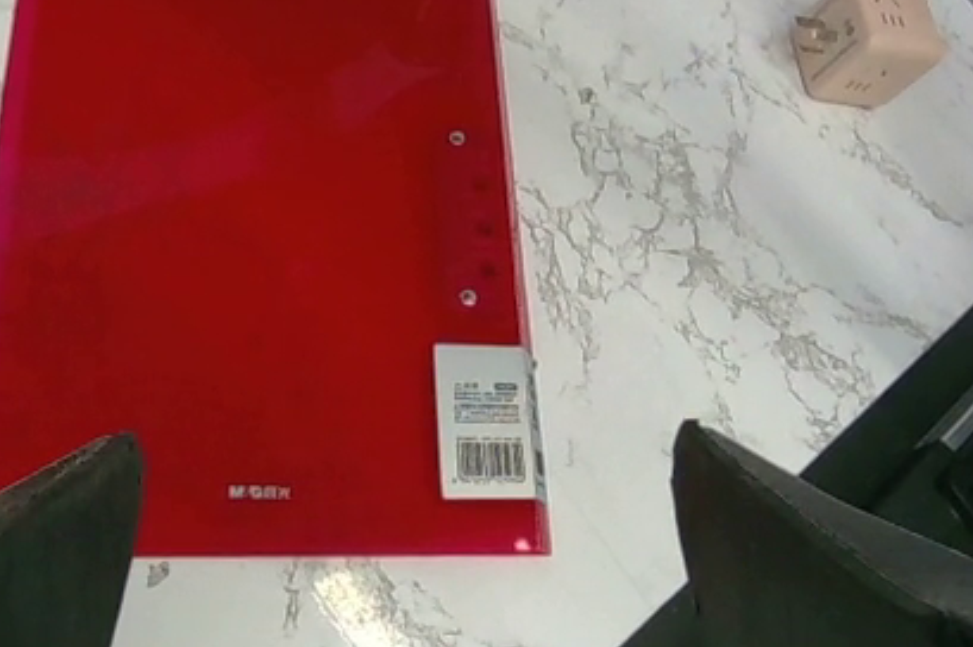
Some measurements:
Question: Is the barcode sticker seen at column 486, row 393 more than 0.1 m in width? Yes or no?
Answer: No

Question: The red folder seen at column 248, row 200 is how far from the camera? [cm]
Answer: Approximately 42.6 cm

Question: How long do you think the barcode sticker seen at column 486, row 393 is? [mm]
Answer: Approximately 69 mm

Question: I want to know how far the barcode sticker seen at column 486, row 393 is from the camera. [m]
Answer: Approximately 0.417 m

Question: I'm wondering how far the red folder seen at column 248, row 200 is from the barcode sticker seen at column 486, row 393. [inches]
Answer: Approximately 5.5 in

